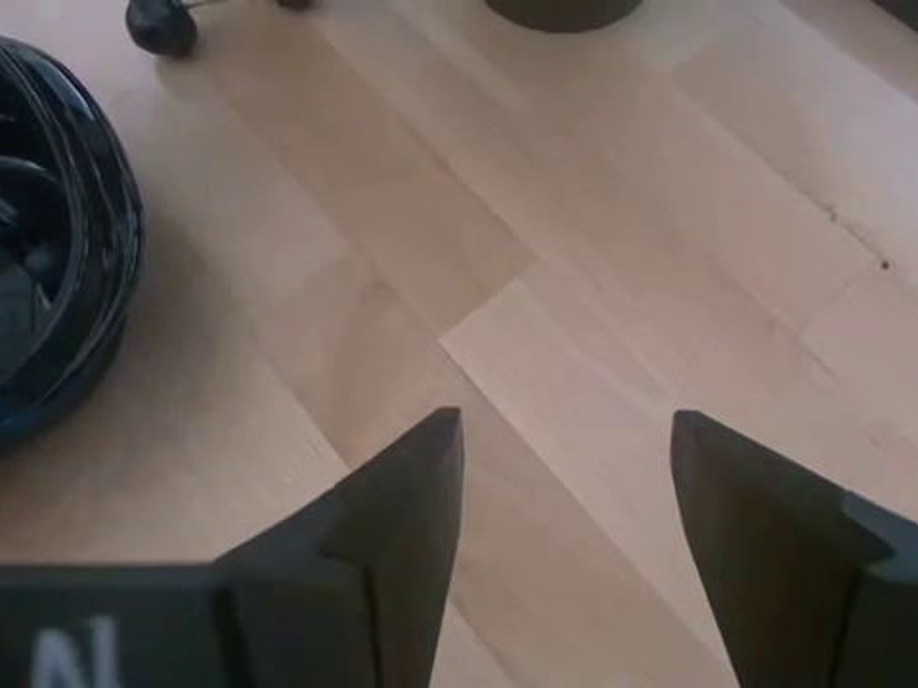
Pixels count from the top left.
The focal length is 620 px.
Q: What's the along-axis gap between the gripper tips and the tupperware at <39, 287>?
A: 110mm
